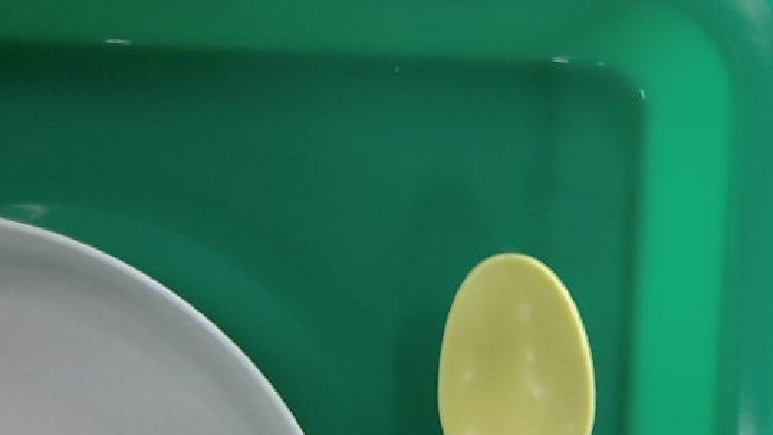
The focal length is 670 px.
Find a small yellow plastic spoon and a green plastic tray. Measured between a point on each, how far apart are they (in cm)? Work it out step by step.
Small yellow plastic spoon: pixel (515, 389), depth ≈ 14.8 cm
Green plastic tray: pixel (704, 317), depth ≈ 16.2 cm
Difference across the image ≈ 4.9 cm
Depth difference = 16.2 − 14.8 = 1.4 cm
Distance = √(difference across the image² + depth difference²) = √(4.9² + 1.4²) = 5.1 cm
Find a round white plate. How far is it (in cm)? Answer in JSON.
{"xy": [145, 432], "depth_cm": 16.0}
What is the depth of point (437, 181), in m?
0.166
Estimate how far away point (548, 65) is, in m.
0.165
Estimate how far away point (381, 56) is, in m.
0.162
